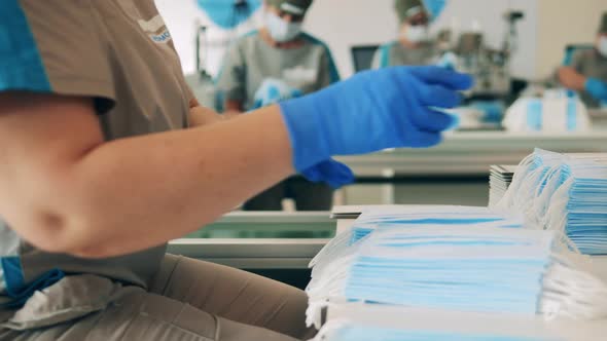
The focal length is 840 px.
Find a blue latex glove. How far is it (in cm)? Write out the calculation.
Location: (372, 112)
Edges: (290, 135), (471, 85)
Apparent span = √((471 - 290)² + (135 - 85)²) = 188 px
True span ≈ 19.5 cm
Depth = focal length · true span / apparent span = 840 · 19.5 / 188 = 87.1 cm
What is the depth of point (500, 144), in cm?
304.6
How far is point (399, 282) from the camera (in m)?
0.862
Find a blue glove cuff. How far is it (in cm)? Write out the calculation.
Location: (305, 133)
Edges: (296, 99), (312, 164)
Apparent span = √((312 - 296)² + (164 - 99)²) = 67 px
True span ≈ 6.8 cm
Depth = focal length · true span / apparent span = 840 · 6.8 / 67 = 85.3 cm
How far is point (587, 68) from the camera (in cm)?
473.7
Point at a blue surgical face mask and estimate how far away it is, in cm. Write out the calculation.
Location: (282, 28)
Edges: (265, 21), (297, 35)
Apparent span = √((297 - 265)² + (35 - 21)²) = 35 px
True span ≈ 14.6 cm
Depth = focal length · true span / apparent span = 840 · 14.6 / 35 = 350.4 cm
